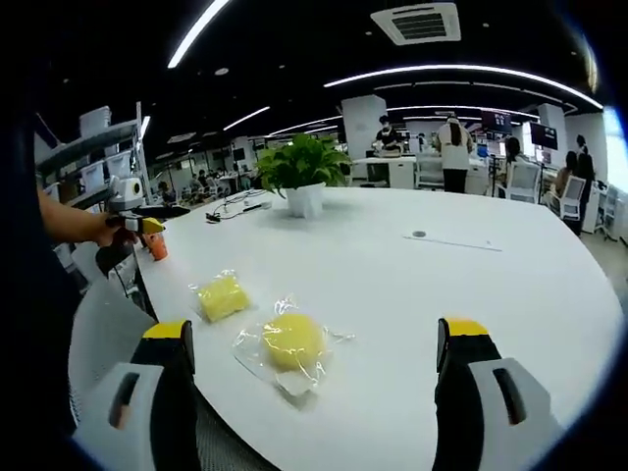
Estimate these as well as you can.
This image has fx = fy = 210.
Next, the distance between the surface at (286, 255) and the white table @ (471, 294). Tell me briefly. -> The distance separating the surface at (286, 255) and the white table @ (471, 294) is roughly 453 millimeters.
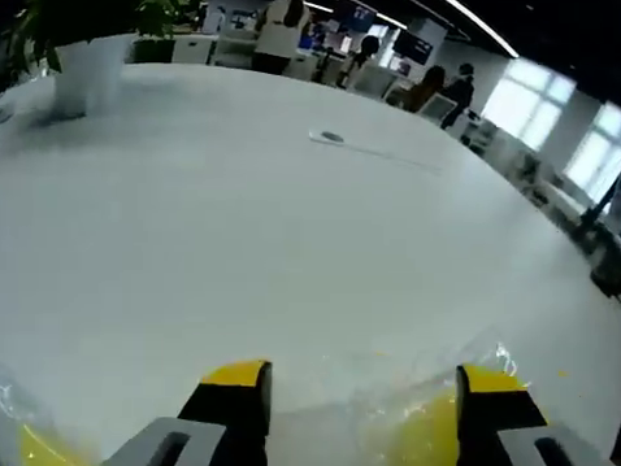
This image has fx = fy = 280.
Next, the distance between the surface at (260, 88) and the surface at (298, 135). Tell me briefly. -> The distance separating the surface at (260, 88) and the surface at (298, 135) is roughly 301 millimeters.
